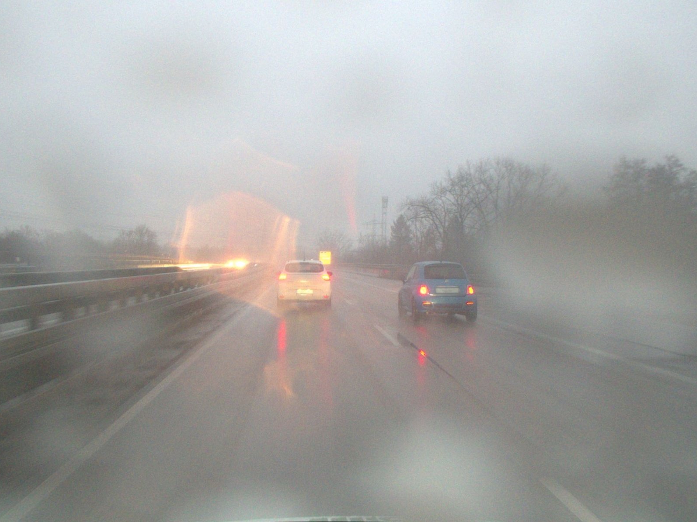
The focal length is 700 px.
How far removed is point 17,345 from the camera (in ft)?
21.6

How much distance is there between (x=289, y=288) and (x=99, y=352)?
1090 cm

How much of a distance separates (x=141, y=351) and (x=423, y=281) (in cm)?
772

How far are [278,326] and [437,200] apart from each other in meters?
6.71

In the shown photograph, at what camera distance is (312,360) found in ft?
68.5

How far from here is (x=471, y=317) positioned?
16.7m

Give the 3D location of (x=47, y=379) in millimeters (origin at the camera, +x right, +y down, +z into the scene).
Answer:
(-3485, 1317, 8060)

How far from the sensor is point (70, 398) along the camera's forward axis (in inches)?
303

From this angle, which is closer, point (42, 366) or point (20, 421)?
point (20, 421)

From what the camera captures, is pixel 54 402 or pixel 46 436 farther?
pixel 54 402

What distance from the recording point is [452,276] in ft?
55.0

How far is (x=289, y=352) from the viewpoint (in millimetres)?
20831

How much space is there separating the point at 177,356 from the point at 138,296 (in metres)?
6.24

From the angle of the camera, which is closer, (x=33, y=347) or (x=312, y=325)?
(x=33, y=347)

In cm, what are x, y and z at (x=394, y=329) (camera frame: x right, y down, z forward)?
(107, 153, 1659)

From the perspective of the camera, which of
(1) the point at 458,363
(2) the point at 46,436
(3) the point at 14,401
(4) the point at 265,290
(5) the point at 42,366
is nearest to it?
(2) the point at 46,436

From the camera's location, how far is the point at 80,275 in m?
12.8

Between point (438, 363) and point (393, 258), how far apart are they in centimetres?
258

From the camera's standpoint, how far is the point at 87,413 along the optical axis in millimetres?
6854

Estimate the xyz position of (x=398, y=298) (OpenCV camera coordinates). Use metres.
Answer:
(1.19, 0.86, 16.84)

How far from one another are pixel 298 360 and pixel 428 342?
5.39 meters

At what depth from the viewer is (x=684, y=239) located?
3695 centimetres

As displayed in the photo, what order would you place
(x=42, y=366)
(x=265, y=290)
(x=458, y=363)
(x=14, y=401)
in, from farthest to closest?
(x=265, y=290) > (x=458, y=363) > (x=42, y=366) > (x=14, y=401)
